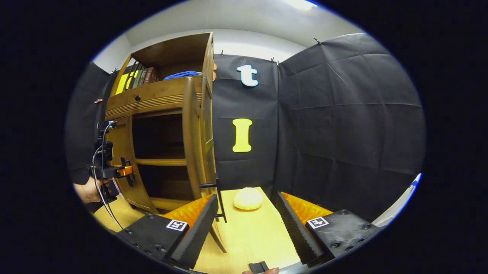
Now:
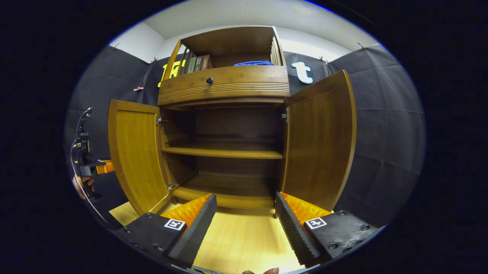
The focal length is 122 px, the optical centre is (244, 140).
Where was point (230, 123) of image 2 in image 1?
[169, 132]
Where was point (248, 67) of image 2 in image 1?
[170, 81]
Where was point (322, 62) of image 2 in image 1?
[272, 63]
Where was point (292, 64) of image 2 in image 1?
[238, 67]
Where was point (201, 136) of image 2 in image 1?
[146, 145]
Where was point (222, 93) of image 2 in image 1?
[146, 109]
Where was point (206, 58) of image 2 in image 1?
[150, 70]
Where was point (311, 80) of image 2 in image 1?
[256, 82]
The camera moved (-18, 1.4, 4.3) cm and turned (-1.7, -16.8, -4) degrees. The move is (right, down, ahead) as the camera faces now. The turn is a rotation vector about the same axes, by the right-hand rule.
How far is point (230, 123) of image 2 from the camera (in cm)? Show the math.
Same point in image 1: (169, 132)
Lens distortion: too large to triangulate
Depth ≈ 76.0 cm
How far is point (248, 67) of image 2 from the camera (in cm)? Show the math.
Same point in image 1: (170, 81)
Lens distortion: too large to triangulate
Depth ≈ 38.3 cm
